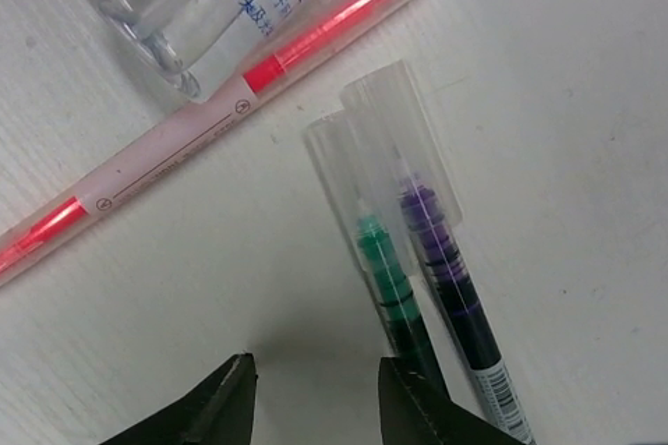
Passing an item from the spot of the purple-inked pen @ 445,272 to the spot of the long pink-and-red pen @ 180,133, which image direction does it move: right or left?
[A] left
[B] right
[A]
Would turning the camera left reduce the error in centring the purple-inked pen @ 445,272?
[A] yes
[B] no
[B]
Which way would you flick the green-inked pen @ 392,286, left or right from the camera's view, to shrink its gap to the long pink-and-red pen @ 180,133?
[A] right
[B] left
[B]
